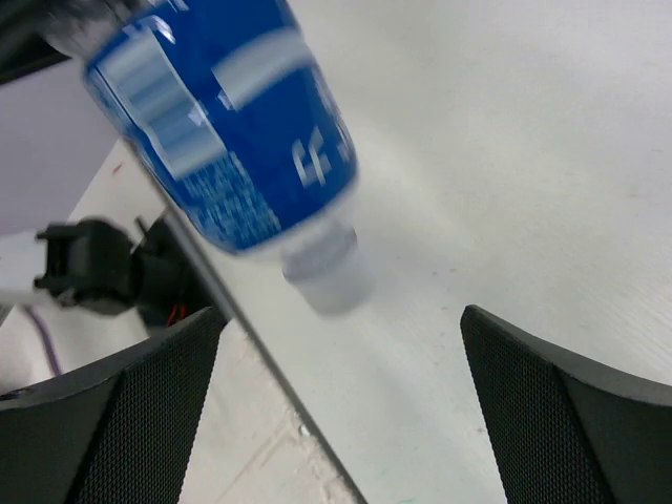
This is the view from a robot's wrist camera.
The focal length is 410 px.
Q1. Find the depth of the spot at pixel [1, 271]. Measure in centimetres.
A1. Around 35.3 centimetres.

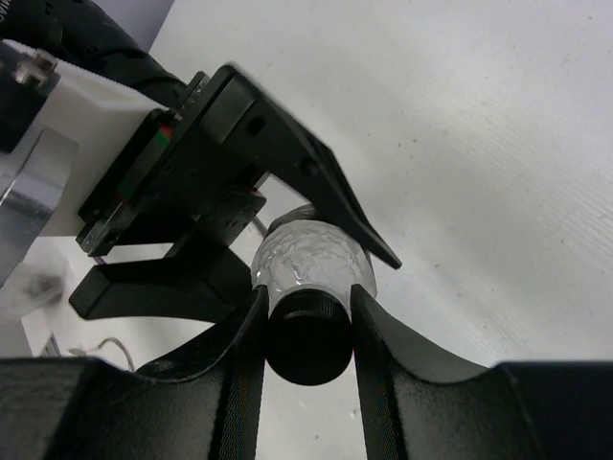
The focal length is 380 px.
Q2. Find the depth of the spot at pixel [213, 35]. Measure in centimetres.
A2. Around 54.1 centimetres.

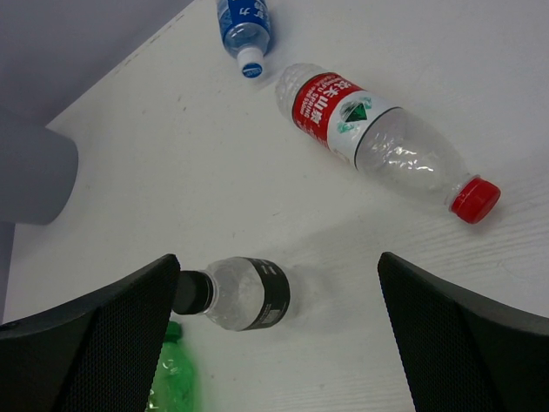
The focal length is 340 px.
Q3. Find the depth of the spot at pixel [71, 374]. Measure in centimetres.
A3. Around 7.4 centimetres.

